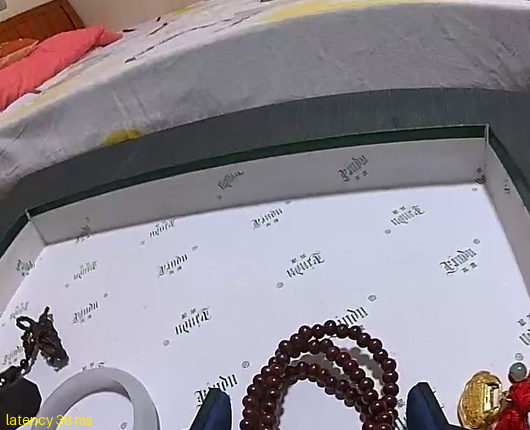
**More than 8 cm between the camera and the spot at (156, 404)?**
yes

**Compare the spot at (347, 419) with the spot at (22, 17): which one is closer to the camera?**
the spot at (347, 419)

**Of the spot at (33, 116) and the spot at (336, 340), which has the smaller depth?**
the spot at (336, 340)

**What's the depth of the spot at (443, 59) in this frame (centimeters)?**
38.2 cm

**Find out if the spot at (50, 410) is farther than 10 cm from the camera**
yes

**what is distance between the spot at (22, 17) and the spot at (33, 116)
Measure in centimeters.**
160.6 cm

